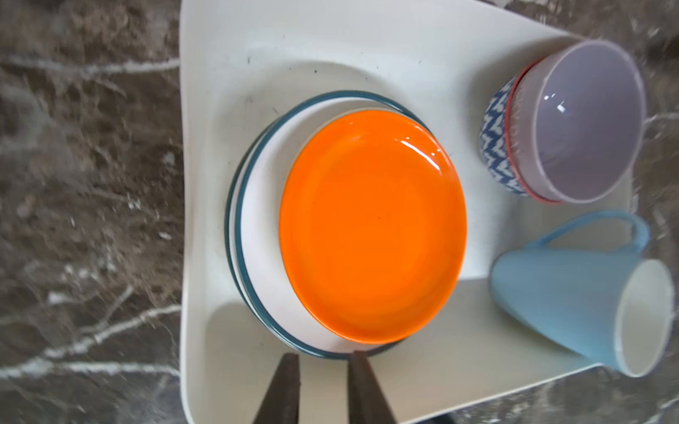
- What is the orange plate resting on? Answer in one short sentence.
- It is resting on white plates with dark teal rims.
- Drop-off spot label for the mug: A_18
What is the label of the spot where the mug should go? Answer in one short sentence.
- The mug should go to the spot labelled A_18.
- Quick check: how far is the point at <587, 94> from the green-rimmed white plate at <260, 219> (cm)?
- 29.2 centimetres
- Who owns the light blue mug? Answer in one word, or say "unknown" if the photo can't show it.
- Unknown
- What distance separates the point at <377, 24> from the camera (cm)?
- 19.9 centimetres
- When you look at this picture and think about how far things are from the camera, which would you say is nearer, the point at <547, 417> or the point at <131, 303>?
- the point at <131, 303>
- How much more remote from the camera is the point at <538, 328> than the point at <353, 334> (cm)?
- 7.4 centimetres
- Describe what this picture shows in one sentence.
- A white tray on a dark marbled surface holds an orange plate stacked on white plates, some nested bowls and a light blue mug lying on its side, with two dark gripper fingers at the bottom edge.
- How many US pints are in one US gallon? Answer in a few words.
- Eight US pints
